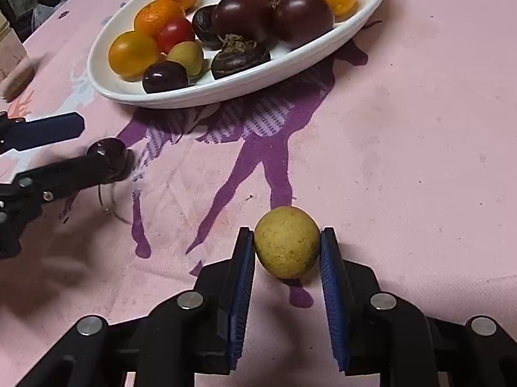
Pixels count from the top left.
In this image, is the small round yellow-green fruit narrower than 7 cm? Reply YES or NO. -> YES
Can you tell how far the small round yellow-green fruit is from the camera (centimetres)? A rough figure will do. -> The small round yellow-green fruit lies at roughly 11 cm from the camera.
